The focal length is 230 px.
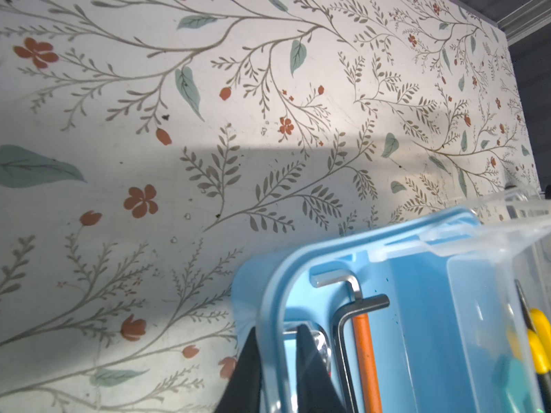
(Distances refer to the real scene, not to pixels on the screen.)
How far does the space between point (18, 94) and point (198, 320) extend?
13.5 centimetres

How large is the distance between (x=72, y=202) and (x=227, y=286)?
0.289ft

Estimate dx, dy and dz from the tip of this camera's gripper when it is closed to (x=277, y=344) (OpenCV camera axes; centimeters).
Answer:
(0.0, -0.8, -1.7)

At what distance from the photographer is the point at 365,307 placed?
166 millimetres

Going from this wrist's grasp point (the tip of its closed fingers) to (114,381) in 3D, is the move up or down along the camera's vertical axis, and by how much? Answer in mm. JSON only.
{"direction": "down", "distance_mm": 27}

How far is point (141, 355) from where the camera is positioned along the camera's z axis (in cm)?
11.7

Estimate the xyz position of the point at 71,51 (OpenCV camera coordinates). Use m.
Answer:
(-0.105, -0.075, 0.121)

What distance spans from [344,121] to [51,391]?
0.237 m

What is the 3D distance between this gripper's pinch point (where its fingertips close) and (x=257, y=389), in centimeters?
2.9

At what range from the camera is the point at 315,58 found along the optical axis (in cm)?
19.8

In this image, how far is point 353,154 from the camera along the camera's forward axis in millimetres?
203

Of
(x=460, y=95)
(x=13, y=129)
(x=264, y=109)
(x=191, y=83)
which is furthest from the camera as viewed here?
(x=460, y=95)

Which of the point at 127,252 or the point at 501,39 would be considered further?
the point at 501,39

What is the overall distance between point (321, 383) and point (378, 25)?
0.306m

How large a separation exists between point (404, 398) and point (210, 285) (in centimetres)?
17.7

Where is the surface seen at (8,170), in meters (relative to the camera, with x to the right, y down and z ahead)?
(-0.119, -0.015, 0.105)

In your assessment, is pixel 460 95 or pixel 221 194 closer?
pixel 221 194

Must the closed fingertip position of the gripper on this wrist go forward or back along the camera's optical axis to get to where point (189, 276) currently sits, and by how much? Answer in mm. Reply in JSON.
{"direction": "forward", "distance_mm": 38}

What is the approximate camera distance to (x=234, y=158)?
0.503 ft

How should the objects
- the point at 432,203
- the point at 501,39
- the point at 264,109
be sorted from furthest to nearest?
the point at 501,39 → the point at 432,203 → the point at 264,109

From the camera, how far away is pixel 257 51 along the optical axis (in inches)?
6.79

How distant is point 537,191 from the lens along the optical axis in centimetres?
38.8

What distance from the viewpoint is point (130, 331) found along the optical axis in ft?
0.382

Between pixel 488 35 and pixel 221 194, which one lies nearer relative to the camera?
pixel 221 194

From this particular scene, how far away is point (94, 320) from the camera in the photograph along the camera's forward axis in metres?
0.111

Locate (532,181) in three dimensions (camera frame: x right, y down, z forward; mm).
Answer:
(436, -40, 386)
